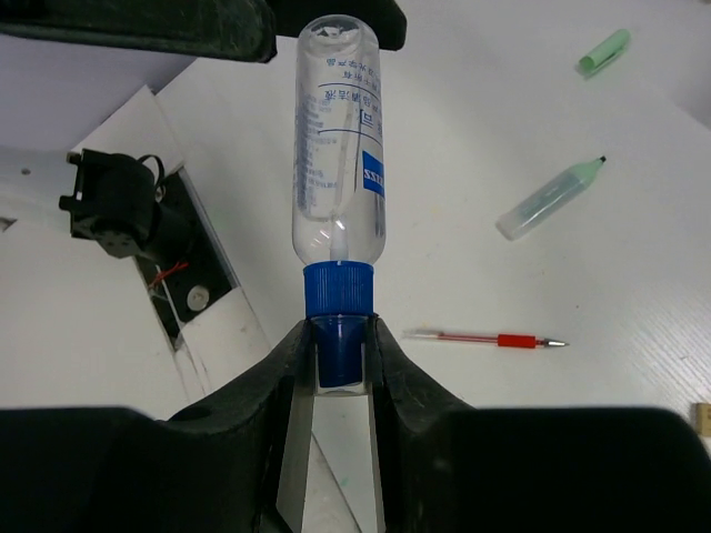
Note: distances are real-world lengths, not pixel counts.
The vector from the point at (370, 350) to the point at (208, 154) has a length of 20.7 inches.
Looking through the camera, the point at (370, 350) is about 4.4 inches away.
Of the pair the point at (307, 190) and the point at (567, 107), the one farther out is the point at (567, 107).
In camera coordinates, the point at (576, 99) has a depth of 15.9 inches.
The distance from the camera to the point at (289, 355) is 4.2 inches.
